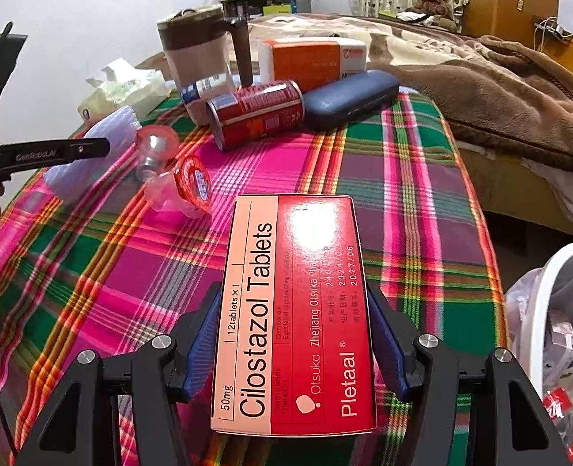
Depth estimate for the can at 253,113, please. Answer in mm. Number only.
220
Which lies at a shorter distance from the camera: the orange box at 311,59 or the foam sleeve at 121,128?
foam sleeve
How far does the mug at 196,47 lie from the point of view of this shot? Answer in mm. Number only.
247
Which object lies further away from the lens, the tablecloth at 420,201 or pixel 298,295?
tablecloth at 420,201
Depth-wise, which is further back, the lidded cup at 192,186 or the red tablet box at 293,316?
lidded cup
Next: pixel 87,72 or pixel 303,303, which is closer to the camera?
pixel 303,303
